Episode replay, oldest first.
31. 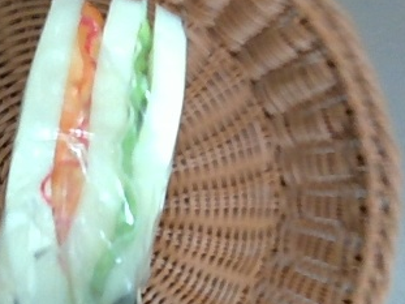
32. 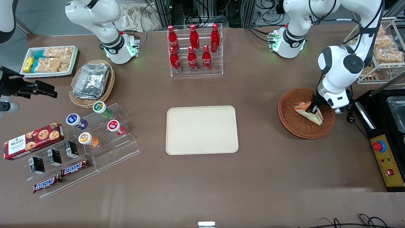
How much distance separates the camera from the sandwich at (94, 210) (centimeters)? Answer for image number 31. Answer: Approx. 12.2 centimetres.
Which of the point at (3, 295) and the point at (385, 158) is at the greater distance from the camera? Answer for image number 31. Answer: The point at (385, 158).
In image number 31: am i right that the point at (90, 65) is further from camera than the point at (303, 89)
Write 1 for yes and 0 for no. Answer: 0
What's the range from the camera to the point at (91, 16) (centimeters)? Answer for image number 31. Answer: Approx. 14.7 centimetres.
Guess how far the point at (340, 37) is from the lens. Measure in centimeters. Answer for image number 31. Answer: Approx. 21.3 centimetres.
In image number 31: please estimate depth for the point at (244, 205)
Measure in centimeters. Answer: Approx. 25.9 centimetres.
